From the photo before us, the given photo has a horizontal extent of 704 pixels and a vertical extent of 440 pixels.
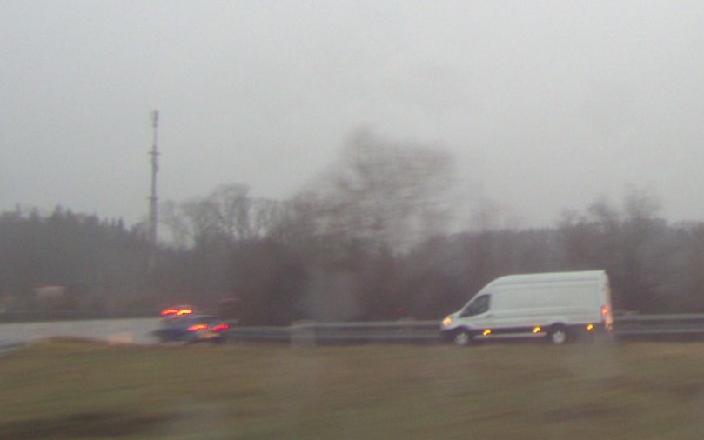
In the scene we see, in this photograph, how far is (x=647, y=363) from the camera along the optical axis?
16.0 m

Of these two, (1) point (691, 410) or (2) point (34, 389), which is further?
(2) point (34, 389)

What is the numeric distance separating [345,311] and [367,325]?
5.24 ft

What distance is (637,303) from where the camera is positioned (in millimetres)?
37927

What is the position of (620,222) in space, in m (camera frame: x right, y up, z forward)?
(13.93, -0.07, 43.44)

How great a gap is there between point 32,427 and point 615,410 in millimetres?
7107

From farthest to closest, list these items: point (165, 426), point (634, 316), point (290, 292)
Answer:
point (290, 292) > point (634, 316) > point (165, 426)

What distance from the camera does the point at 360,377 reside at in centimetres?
1573

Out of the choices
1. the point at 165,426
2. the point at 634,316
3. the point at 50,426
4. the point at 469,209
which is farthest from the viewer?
the point at 469,209

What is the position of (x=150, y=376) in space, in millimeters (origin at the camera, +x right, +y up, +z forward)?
(-4116, -3155, 18732)

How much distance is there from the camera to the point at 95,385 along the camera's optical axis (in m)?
17.1

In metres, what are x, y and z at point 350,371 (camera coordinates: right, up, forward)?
(0.01, -2.90, 17.19)

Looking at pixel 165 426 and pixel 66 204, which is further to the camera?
pixel 66 204

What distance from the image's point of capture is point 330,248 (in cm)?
4691

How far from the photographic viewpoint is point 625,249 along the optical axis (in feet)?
141

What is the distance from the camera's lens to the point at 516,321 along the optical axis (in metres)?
31.6

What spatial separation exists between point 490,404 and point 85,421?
17.4 ft

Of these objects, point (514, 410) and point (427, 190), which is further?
point (427, 190)

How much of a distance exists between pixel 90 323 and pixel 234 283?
38.9ft

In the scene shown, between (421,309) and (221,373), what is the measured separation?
2553 cm

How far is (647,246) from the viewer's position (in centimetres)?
4308

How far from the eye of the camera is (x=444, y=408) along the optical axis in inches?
401

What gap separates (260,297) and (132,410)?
41261mm
